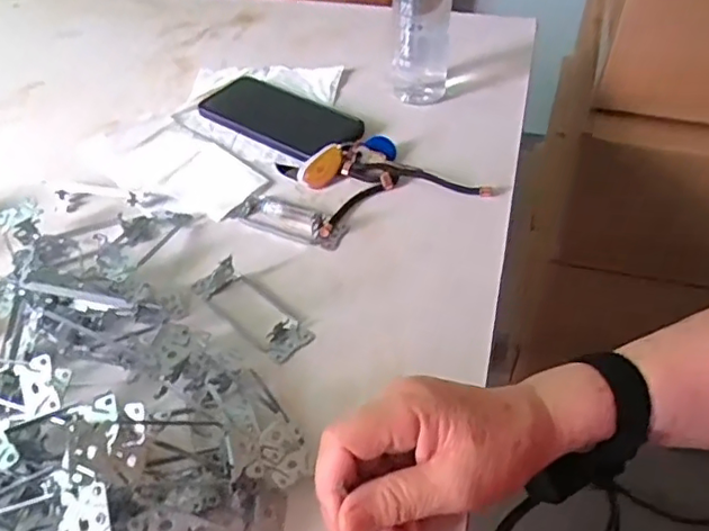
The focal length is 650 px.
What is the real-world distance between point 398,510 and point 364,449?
0.112ft

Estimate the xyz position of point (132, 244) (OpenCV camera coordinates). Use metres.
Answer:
(-0.183, -0.017, 0.541)

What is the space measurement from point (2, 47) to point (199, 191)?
1.301 feet

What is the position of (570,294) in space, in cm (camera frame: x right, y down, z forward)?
(30.2, 4.0, 91.8)

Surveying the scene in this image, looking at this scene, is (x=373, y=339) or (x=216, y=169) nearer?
(x=373, y=339)

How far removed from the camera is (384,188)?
0.573 meters

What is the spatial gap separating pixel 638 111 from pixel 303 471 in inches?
23.62

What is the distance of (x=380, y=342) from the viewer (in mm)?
470

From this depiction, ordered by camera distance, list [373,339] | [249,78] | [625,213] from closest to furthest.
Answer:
[373,339] < [249,78] < [625,213]

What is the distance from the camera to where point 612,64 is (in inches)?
28.45

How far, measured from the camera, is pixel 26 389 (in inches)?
14.39

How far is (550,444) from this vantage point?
1.142 ft

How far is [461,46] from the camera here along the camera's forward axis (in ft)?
2.720

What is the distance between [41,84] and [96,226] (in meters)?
0.283

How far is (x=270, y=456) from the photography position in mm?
383

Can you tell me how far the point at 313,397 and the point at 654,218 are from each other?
56.0 centimetres

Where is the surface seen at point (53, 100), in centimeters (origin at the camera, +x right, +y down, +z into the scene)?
(-32.2, -17.6, 70.0)

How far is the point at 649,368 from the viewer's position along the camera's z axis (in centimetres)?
37.5

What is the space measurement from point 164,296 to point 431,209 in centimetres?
23.0

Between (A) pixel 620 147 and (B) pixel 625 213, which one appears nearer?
(A) pixel 620 147

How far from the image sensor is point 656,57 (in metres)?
0.700

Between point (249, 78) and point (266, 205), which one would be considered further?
point (249, 78)

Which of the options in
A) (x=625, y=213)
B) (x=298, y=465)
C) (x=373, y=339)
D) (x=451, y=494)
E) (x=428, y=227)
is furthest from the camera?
(x=625, y=213)
